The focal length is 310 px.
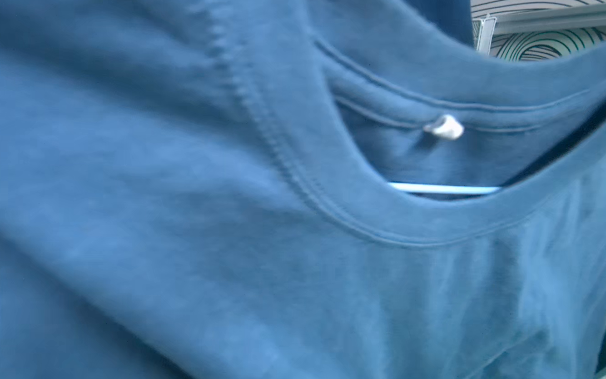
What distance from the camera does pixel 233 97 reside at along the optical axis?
7.5 centimetres

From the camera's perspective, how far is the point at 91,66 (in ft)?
0.231

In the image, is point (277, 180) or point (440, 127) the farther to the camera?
point (440, 127)

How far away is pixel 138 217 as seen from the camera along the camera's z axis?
3.12 inches

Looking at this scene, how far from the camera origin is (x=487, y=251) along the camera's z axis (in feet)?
0.451

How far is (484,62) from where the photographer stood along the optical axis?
0.105 metres

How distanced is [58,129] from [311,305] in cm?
8.8

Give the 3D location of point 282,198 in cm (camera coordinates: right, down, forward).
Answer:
(-0.6, 0.3, 8.9)

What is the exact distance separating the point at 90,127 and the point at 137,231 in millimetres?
26

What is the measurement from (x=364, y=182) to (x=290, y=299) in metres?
0.044

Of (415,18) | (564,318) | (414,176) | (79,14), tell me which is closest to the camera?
(79,14)

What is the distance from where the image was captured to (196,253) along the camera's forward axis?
3.41 inches

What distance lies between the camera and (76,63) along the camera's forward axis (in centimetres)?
7.0

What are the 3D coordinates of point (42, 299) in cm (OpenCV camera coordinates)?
(-7.9, 3.1, 8.6)

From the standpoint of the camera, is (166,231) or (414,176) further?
(414,176)

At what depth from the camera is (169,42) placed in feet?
0.227

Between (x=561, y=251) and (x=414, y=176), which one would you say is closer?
(x=414, y=176)

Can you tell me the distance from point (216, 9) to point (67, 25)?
0.032 m

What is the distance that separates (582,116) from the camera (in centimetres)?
13.3

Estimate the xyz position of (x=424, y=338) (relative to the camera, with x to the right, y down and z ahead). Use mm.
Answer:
(57, 66, 141)

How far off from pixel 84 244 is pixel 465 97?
0.125m

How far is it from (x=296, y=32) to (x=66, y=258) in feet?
0.255

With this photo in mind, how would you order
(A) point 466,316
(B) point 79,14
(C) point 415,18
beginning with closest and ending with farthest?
(B) point 79,14 < (C) point 415,18 < (A) point 466,316
